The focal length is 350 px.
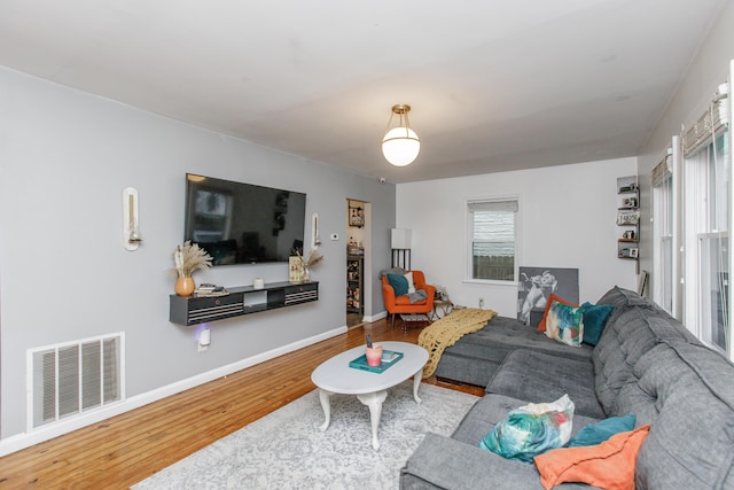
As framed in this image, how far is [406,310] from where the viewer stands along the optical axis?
17.7 ft

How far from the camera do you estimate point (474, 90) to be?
2.54 meters

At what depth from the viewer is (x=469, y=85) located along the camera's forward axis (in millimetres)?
2463

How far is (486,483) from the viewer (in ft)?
3.64

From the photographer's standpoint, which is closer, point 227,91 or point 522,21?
point 522,21

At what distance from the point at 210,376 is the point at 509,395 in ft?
9.05

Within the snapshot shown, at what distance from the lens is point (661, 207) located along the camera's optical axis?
10.3 ft

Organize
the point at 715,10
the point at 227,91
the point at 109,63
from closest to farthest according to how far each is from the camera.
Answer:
the point at 715,10 < the point at 109,63 < the point at 227,91

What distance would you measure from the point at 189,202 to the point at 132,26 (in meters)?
1.60

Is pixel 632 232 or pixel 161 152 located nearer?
pixel 161 152

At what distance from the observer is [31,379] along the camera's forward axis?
2344 millimetres

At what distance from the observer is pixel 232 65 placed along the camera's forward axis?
2.21 metres

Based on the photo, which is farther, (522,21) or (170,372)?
(170,372)

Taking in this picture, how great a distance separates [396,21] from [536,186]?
4.23m

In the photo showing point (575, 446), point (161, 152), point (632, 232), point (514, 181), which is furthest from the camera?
point (514, 181)

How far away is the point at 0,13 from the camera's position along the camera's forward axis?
169cm

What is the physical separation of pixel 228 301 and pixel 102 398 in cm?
116

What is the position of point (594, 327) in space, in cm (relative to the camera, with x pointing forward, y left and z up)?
(295, -193, -70)

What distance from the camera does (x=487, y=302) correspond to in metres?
5.64

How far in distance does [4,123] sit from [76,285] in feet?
3.75

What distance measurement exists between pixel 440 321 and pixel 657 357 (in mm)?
2236

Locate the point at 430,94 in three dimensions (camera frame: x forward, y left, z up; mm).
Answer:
(2598, -474, 1119)

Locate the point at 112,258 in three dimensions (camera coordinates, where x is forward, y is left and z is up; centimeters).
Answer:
(277, 202, -11)
